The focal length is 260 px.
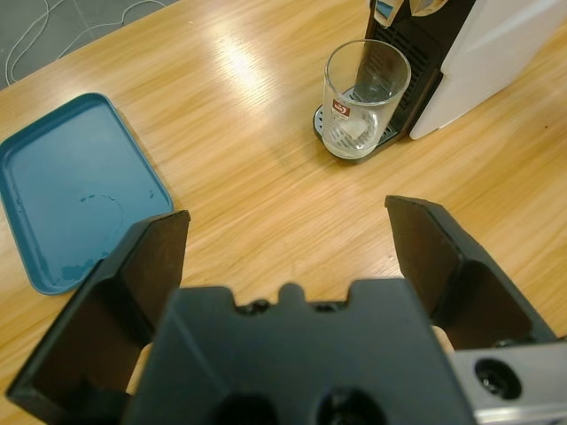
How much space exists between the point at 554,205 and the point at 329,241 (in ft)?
0.86

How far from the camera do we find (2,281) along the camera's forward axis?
286 mm

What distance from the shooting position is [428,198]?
0.987ft

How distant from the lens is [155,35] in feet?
1.29

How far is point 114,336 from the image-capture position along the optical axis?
2.96 inches

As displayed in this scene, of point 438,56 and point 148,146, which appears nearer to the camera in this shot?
point 438,56

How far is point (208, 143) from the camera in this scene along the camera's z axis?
0.34 meters

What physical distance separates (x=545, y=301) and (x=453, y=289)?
0.29 m

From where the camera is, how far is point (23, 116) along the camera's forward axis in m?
0.36

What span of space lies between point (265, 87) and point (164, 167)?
0.17m

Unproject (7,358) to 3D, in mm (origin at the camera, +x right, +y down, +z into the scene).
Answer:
(-294, 134, 260)

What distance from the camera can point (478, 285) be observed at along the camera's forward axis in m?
0.07

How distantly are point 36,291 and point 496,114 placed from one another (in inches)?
23.07

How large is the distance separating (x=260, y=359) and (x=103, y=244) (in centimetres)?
32.3

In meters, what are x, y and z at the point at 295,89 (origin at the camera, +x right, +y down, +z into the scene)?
(0.008, -0.190, 0.356)

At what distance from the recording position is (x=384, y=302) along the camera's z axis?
0.173 ft

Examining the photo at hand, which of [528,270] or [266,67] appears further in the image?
[266,67]

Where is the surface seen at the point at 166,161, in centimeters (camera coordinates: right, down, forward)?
(-15.3, -8.5, 32.8)

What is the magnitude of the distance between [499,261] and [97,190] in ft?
1.51

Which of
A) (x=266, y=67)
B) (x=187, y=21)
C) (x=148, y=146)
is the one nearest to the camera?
(x=148, y=146)

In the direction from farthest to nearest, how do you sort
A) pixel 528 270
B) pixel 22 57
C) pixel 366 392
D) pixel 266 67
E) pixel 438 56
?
1. pixel 22 57
2. pixel 266 67
3. pixel 528 270
4. pixel 438 56
5. pixel 366 392

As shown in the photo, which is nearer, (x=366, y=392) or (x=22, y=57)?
(x=366, y=392)

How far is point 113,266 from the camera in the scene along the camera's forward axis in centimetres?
7.5
